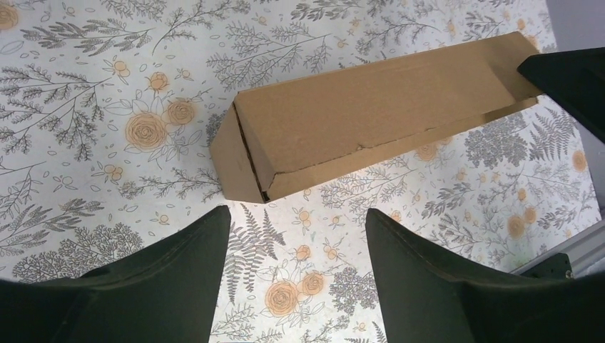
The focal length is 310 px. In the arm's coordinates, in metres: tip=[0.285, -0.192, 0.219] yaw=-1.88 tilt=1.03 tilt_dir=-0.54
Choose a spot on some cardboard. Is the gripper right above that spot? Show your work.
Cardboard: at (312, 128)
Going straight down, the gripper lands at: (233, 211)
Offset right in the image ≈ 0.010 m
Offset up in the image ≈ 0.046 m
Image right, in the arm's axes = (cos(yaw), sin(yaw)) = (cos(-1.88), sin(-1.88)) = (-0.304, -0.953)
Image up, in the arm's axes = (-sin(yaw), cos(yaw)) = (0.953, -0.304)
Move = offset right × image right + offset up × image up = 0.010 × (-0.304, -0.953) + 0.046 × (0.953, -0.304) = (0.041, -0.024) m
Target = tip + move = (0.285, -0.192) + (0.041, -0.024) = (0.326, -0.216) m
Distance to move = √(0.041² + (-0.024)²) = 0.048 m
Lined up (within 0.02 m)? 0.048 ≥ 0.02, so no
